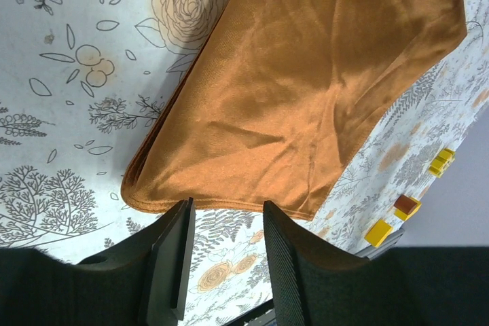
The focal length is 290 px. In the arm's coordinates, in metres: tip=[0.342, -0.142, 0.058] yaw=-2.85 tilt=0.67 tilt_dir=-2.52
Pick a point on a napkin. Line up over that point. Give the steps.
Napkin: pixel (282, 102)
Where the gripper would land: (187, 164)
Gap right in the image ≈ 0.072 m
Gap up in the image ≈ 0.021 m
Image right, in the arm's axes = (cos(yaw), sin(yaw)) = (cos(-2.85), sin(-2.85)) = (-0.958, -0.287)
Image up, in the arm's axes = (-sin(yaw), cos(yaw)) = (0.287, -0.958)
Move = gap right × image right + gap up × image up = 0.072 × (-0.958, -0.287) + 0.021 × (0.287, -0.958) = (-0.063, -0.041) m
Goal = tip + move = (0.342, -0.142) + (-0.063, -0.041) = (0.279, -0.183) m
Distance to move = √((-0.063)² + (-0.041)²) = 0.075 m
Already lined up (within 0.02 m)? 0.075 ≥ 0.02, so no
